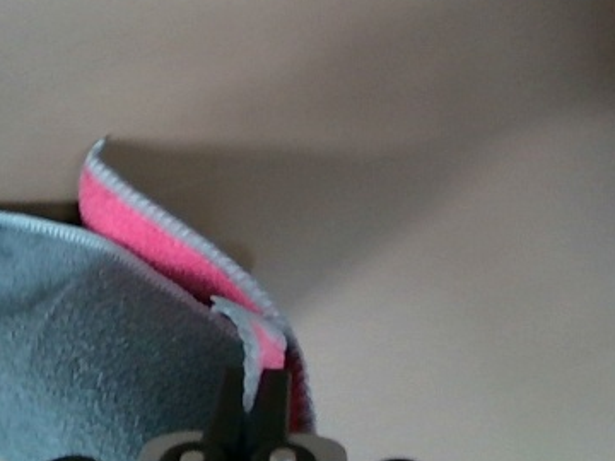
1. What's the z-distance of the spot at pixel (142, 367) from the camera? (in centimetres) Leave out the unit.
21.2
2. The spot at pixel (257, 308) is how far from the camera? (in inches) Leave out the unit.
7.5
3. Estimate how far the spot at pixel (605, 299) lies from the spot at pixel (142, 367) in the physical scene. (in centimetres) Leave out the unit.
22.0
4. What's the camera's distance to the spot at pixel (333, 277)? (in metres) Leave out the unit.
0.291
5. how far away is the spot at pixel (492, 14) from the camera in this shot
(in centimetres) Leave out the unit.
22.6
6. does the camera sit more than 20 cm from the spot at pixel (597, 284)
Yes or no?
Yes
